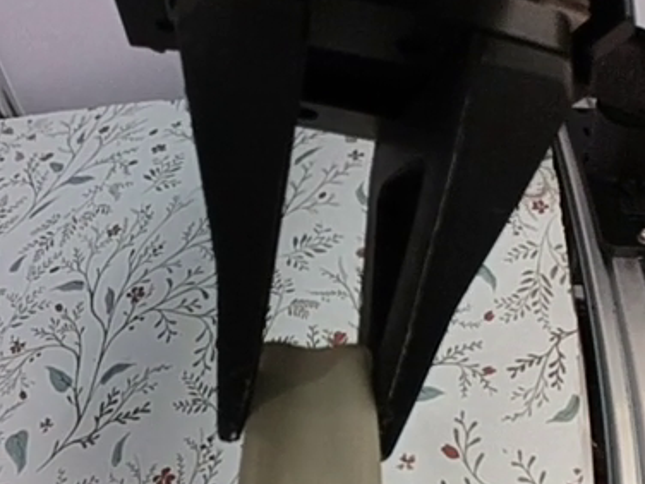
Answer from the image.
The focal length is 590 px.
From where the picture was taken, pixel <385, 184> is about 136 mm away.
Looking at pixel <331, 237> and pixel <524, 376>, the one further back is pixel <331, 237>.
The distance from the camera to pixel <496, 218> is 97 mm.
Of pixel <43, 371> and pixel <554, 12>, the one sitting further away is pixel <43, 371>.
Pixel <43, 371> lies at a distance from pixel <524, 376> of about 334 mm.
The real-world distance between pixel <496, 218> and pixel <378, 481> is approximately 48 mm.
